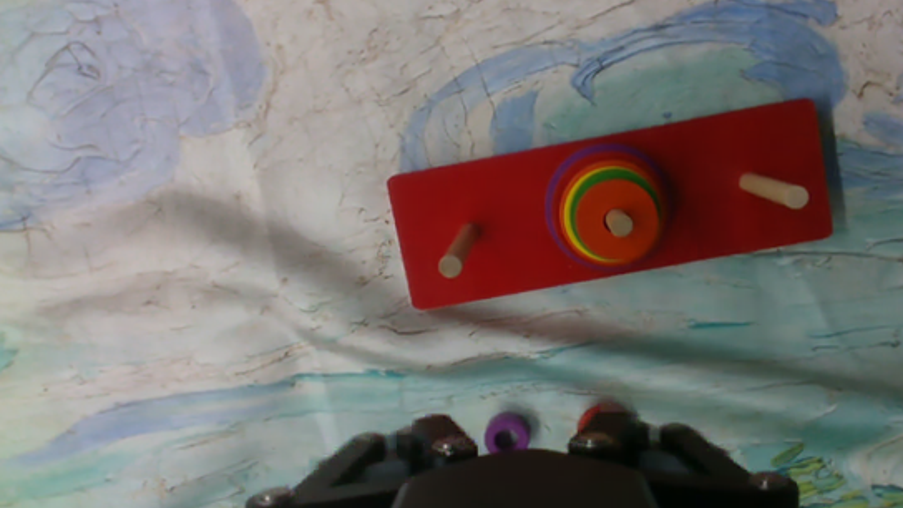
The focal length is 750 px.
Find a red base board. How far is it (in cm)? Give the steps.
Position in the image: (761, 140)
Opposite edges: (400, 245), (823, 166)
Size in the image = sqrt((823 - 400)**2 + (245 - 166)**2) = 430 px
Actual size ~ 17.9 cm
Depth = focal length * actual size / size in the image = 750 * 17.9 / 430 = 31.2 cm
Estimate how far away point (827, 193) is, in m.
0.312
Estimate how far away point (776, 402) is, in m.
0.331
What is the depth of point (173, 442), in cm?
33.4
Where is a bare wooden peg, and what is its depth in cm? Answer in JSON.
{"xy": [784, 193], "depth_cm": 25.8}
